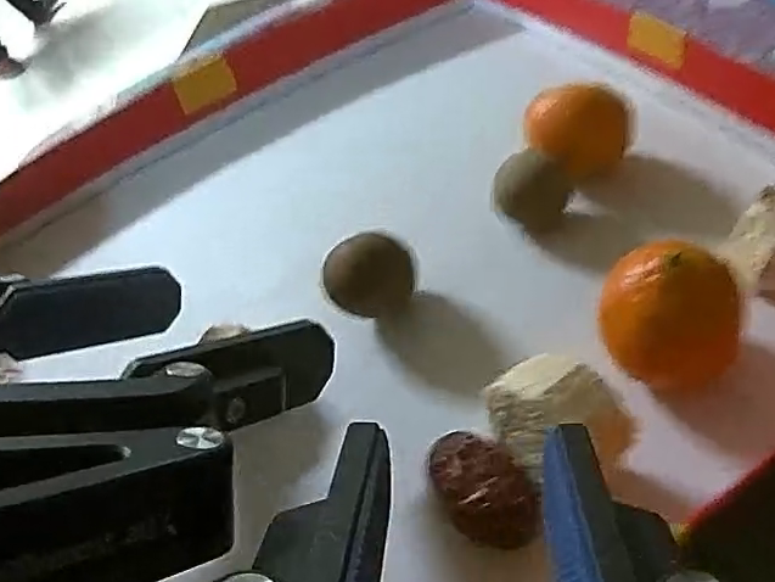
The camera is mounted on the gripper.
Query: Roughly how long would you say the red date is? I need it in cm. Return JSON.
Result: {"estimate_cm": 2.9}
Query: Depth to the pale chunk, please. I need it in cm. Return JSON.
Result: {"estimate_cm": 14.4}
